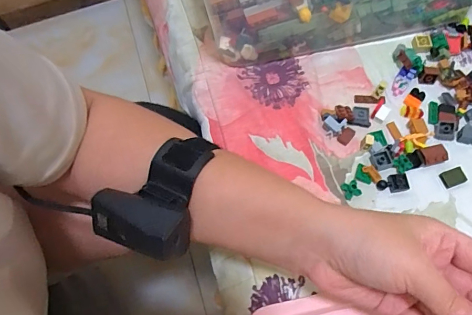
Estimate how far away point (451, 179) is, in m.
0.36
